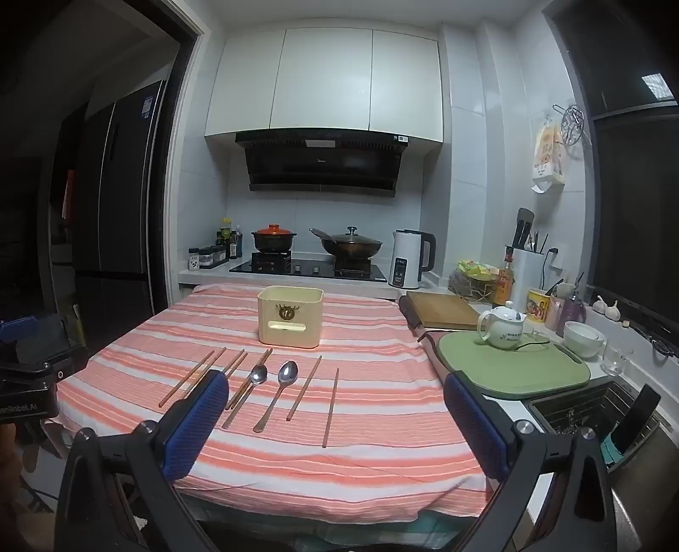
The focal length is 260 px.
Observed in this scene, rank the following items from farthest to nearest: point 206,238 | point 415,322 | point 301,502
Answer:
1. point 206,238
2. point 415,322
3. point 301,502

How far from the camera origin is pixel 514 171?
2.731 feet

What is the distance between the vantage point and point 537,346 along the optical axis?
52.0 centimetres

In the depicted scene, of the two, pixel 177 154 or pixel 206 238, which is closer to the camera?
pixel 177 154

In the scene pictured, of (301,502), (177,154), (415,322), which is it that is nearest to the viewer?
(301,502)

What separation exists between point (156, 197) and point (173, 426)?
1247 millimetres

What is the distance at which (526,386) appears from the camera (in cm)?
36.8

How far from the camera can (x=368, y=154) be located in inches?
50.53

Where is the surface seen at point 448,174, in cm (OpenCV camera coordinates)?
(53.5, -55.7, 105.0)

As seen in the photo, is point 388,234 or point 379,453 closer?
point 379,453

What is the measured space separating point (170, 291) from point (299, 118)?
104.9 cm

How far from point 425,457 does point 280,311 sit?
45.8 cm

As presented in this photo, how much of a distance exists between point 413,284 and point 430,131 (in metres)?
0.791

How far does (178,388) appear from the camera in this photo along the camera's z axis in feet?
1.404

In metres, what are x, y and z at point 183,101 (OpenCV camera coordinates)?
(-0.701, -0.893, 0.809)

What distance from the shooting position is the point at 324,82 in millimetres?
1009

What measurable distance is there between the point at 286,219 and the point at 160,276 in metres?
0.851

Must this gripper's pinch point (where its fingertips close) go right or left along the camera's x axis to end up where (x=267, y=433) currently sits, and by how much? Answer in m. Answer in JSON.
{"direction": "left", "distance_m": 0.107}

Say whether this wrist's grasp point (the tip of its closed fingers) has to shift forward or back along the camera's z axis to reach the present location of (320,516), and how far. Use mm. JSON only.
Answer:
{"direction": "forward", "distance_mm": 105}

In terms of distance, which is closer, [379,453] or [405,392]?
[379,453]

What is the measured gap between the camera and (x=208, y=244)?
4.526 feet

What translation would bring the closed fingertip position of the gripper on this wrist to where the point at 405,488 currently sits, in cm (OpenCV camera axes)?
(9.2, 22.0, 13.4)

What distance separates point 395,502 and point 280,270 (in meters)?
1.137

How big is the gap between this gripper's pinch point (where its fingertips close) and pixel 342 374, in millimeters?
442

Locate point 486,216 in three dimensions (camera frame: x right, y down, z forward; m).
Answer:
(0.710, -0.359, 1.035)

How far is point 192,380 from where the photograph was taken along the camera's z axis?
463 millimetres

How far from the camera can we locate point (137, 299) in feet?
3.531
